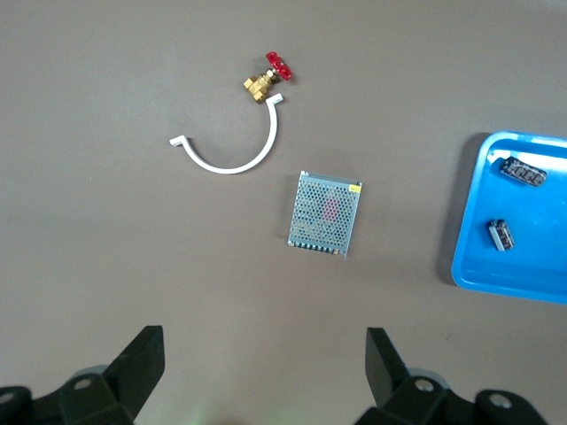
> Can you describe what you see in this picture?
On a plain grey surface there are a valve with a red handle, a curved white handle-like piece, a perforated metal box and a blue tray holding two dark cylindrical components, with black gripper fingers at the bottom edge.
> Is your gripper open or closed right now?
My gripper is open, with its two fingers spread well apart.
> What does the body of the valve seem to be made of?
It looks like it's made of brass or a similar gold-coloured metal.
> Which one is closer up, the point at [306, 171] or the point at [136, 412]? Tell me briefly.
It looks like the point at [136, 412] is nearer.
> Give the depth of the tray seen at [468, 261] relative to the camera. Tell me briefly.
Estimated at 59.5 centimetres.
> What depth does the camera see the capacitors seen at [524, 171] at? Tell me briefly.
About 53.7 centimetres.
